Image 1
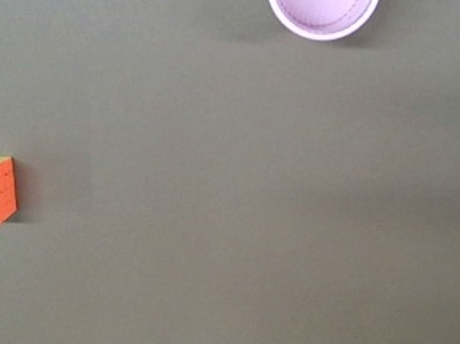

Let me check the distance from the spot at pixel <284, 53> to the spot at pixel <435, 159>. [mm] 184 millimeters
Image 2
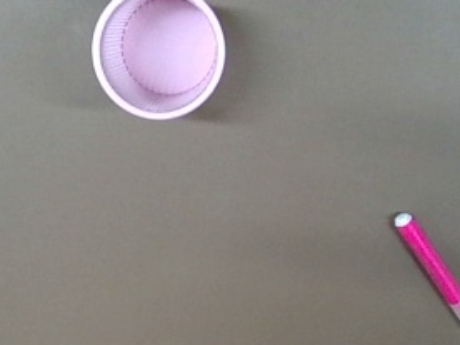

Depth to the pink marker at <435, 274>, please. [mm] 574 millimeters
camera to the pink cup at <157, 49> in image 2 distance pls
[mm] 535 millimeters
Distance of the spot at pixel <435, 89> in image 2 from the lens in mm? 548 millimeters
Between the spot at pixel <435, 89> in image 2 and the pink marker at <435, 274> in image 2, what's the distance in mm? 159 millimeters
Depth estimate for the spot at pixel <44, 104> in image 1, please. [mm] 627 millimeters
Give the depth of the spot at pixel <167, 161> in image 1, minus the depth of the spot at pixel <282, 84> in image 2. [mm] 85 millimeters
